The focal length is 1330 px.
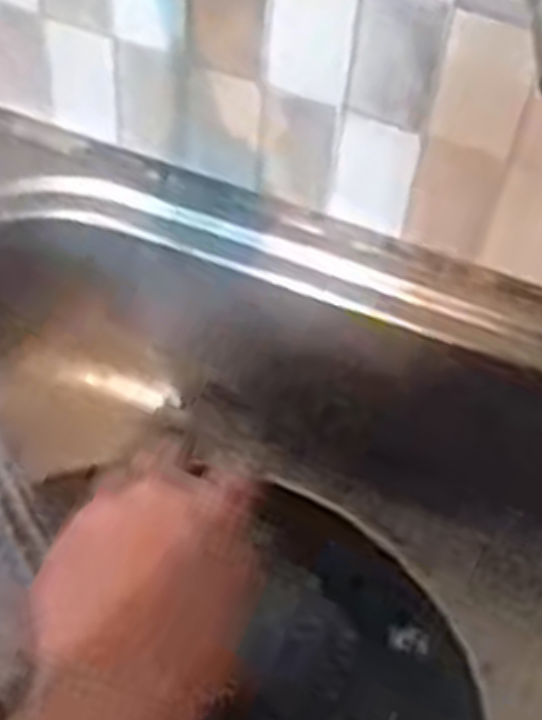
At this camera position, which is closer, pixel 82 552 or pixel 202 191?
pixel 82 552

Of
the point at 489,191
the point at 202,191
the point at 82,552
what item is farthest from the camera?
the point at 202,191

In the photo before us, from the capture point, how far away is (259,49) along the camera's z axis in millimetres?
578

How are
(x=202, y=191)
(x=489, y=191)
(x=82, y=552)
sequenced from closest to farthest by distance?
(x=82, y=552)
(x=489, y=191)
(x=202, y=191)

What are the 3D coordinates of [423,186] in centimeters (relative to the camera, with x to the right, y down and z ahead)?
(6.9, -7.9, 61.1)

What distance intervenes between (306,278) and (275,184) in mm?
62

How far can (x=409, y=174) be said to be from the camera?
0.607 metres

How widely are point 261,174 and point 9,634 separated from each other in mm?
247

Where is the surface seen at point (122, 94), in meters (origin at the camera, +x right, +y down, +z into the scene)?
(-0.072, -0.129, 0.637)

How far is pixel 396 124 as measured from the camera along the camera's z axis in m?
0.584

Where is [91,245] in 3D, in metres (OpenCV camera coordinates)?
(-0.100, -0.064, 0.736)

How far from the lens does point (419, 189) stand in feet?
2.013

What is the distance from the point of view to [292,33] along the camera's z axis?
1.852 ft

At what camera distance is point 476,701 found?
531 mm

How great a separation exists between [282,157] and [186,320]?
15.6 centimetres

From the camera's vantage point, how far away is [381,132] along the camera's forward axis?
59.3 centimetres

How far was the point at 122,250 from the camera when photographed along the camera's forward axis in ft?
2.426

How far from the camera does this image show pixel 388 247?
655mm

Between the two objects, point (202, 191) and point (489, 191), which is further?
point (202, 191)

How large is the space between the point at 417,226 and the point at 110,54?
16.7 cm

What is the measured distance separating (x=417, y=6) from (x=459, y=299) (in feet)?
0.608

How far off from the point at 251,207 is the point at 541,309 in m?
0.149
